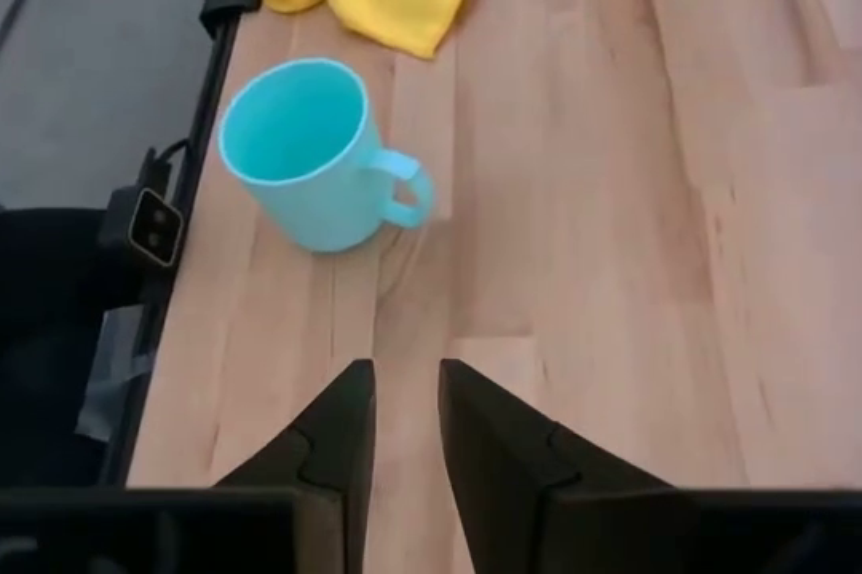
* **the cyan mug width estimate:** 7.4 cm
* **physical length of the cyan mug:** 11.2 cm
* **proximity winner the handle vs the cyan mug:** The handle
